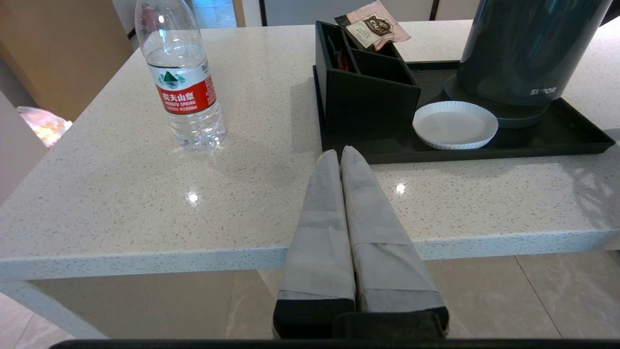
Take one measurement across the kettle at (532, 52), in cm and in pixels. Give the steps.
Real span ≈ 13.4 cm
Edge pixels: (472, 24), (573, 72)
Span in pixels = √((573 − 472)² + (72 − 24)²) = 112 px
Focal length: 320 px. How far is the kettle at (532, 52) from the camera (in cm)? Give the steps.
Distance = focal length × real span / span in pixels = 320 × 13.4 / 112 = 38.3 cm
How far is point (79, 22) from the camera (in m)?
1.84
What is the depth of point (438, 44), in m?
0.64
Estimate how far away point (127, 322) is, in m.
0.49
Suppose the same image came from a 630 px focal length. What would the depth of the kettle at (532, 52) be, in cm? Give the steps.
Distance = focal length × real span / span in pixels = 630 × 13.4 / 112 = 75.4 cm
